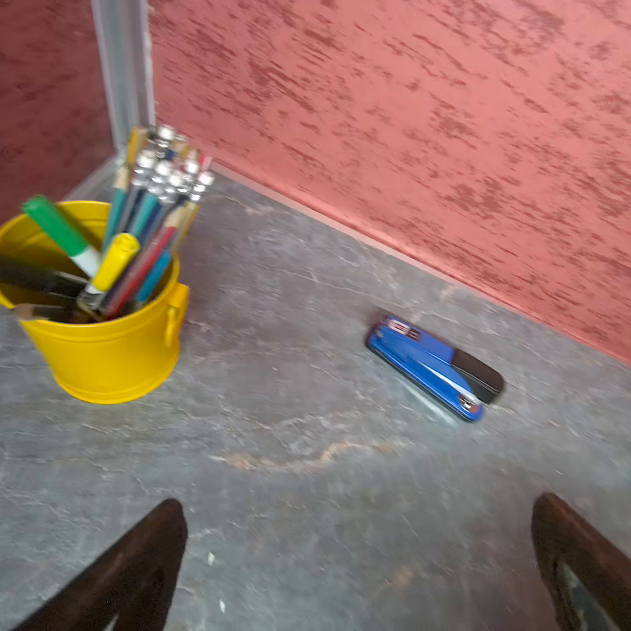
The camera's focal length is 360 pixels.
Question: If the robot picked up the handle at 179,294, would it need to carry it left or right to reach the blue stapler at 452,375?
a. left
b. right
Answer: b

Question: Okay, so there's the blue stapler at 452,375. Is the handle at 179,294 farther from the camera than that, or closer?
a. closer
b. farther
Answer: a

